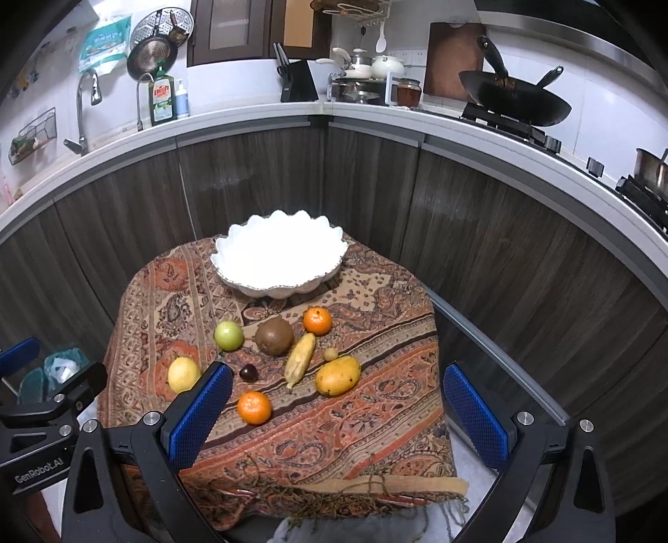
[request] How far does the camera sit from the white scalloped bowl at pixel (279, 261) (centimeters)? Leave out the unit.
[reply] 57
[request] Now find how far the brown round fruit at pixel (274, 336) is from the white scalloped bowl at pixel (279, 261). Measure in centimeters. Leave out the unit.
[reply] 24
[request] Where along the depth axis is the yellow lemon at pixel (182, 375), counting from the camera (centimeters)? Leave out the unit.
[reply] 30
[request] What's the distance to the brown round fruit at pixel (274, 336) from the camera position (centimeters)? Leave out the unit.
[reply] 37
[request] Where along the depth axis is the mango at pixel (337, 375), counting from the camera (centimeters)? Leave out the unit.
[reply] 34
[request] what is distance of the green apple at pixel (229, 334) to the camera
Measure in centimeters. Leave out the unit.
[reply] 38
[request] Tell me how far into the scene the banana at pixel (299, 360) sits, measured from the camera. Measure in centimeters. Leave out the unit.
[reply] 36
